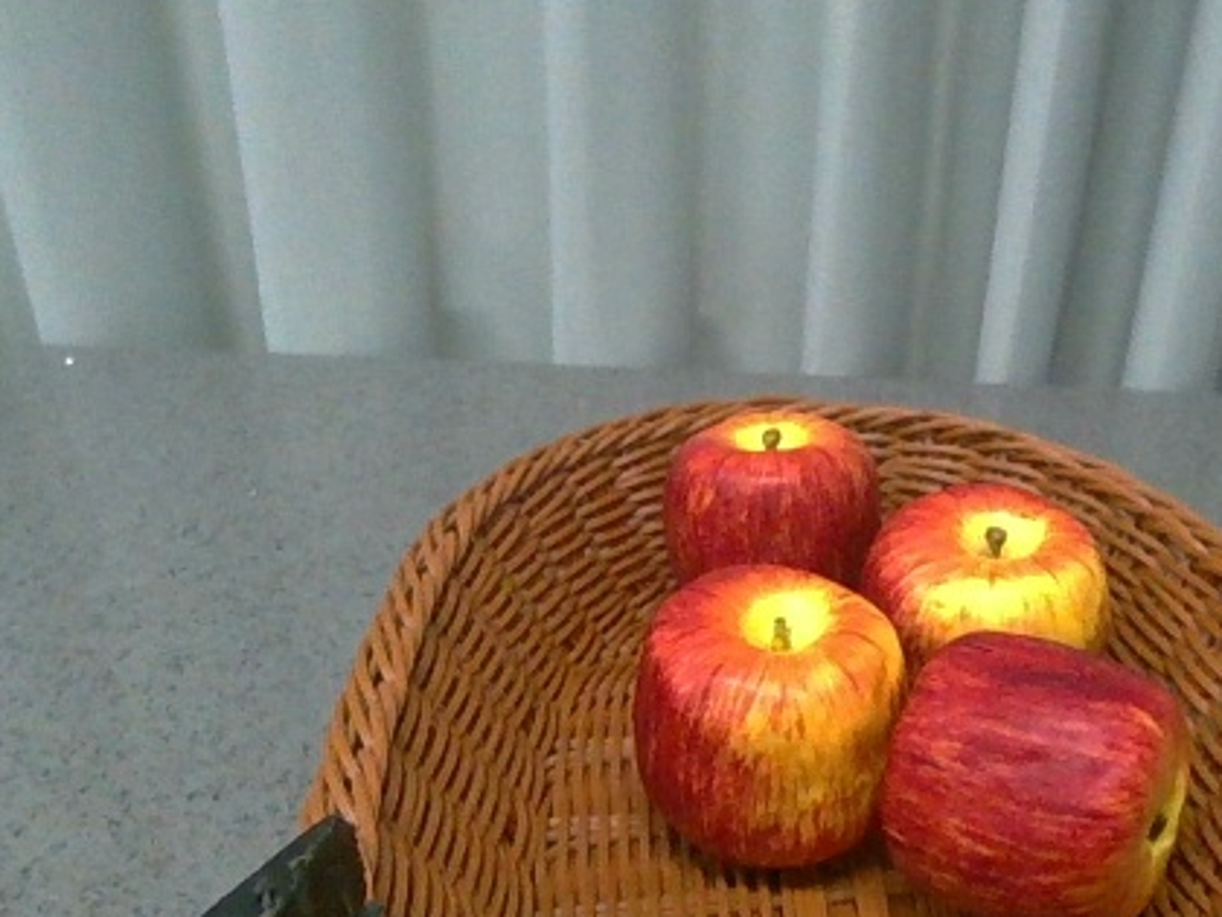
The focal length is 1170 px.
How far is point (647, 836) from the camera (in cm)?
30.3
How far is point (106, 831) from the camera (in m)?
0.318
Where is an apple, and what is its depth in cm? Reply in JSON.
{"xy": [1037, 769], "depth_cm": 24.2}
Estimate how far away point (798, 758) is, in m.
0.260
